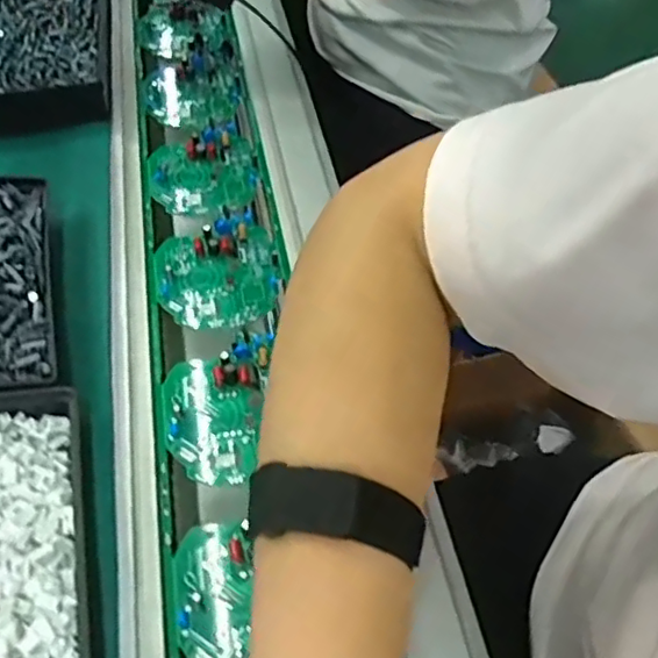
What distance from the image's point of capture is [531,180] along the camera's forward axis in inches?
8.94

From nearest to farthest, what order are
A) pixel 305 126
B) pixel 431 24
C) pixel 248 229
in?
pixel 248 229 < pixel 305 126 < pixel 431 24

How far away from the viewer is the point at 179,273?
44.1 cm

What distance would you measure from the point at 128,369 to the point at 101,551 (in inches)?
4.35

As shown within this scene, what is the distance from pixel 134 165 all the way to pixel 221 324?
0.17 m

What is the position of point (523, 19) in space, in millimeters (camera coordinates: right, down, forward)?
(212, -338, 718)

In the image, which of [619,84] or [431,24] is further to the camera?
[431,24]

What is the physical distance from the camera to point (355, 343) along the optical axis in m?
0.26

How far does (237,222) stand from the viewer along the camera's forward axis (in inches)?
18.44

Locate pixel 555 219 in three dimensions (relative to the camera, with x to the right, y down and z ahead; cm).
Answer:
(7.5, -3.7, 22.4)

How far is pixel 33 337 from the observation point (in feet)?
1.18

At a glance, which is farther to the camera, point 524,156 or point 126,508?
point 126,508

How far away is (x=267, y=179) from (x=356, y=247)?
25.5 cm

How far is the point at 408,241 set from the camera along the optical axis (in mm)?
261

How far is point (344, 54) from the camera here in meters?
0.77

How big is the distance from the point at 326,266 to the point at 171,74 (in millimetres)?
387

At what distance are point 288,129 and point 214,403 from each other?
24.6 centimetres

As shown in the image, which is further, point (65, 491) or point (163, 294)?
point (163, 294)

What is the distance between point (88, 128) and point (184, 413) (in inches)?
10.54

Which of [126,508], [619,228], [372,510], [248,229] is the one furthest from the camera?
[248,229]

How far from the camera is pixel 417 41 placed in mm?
726

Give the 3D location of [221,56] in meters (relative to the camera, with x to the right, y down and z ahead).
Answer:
(-0.098, -0.246, 0.583)

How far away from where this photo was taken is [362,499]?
236 mm
